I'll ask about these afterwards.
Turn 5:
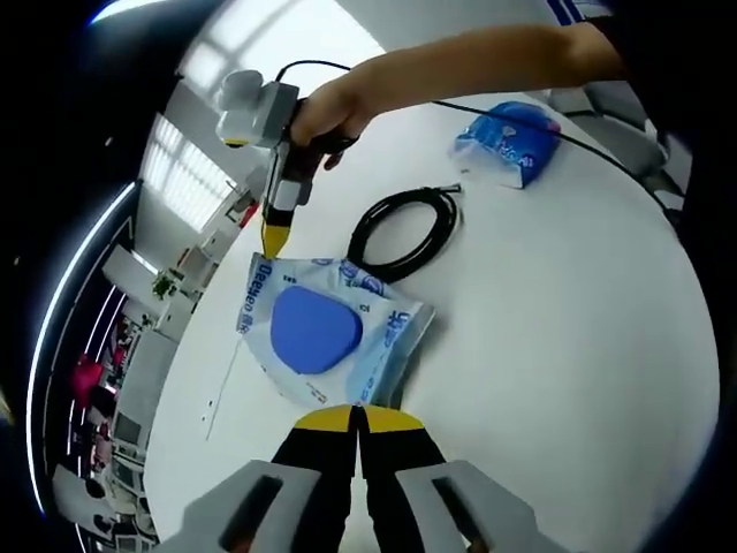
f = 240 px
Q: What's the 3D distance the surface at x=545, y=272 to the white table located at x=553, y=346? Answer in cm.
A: 5.6cm
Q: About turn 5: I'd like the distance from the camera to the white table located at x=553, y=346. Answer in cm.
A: 11.4cm
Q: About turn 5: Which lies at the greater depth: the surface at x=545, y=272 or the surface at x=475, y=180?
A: The surface at x=475, y=180
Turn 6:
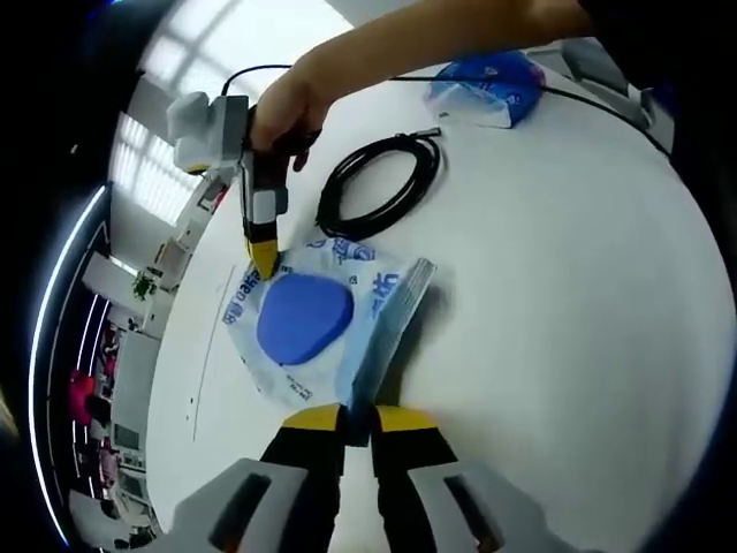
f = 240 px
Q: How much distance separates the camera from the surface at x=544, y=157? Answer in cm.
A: 12.3cm
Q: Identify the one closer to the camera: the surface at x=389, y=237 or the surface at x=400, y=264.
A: The surface at x=400, y=264
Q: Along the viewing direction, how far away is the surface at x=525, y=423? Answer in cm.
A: 8.0cm
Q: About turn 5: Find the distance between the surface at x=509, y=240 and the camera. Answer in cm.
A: 17.5cm
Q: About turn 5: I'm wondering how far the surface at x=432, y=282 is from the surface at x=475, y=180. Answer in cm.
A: 14.6cm
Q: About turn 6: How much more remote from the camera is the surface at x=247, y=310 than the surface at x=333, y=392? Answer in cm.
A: 9.4cm
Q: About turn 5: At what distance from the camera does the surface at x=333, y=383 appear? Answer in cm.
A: 18.9cm
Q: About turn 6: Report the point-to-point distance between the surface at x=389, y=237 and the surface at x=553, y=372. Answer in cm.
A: 14.1cm
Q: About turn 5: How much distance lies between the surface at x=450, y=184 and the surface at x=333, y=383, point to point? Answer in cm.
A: 25.3cm
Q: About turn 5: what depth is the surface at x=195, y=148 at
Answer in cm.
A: 228.9cm
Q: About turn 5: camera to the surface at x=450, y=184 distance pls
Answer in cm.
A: 26.3cm
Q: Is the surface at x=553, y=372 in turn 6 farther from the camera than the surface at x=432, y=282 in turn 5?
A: No
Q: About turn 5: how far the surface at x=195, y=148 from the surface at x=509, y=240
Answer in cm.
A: 373.0cm
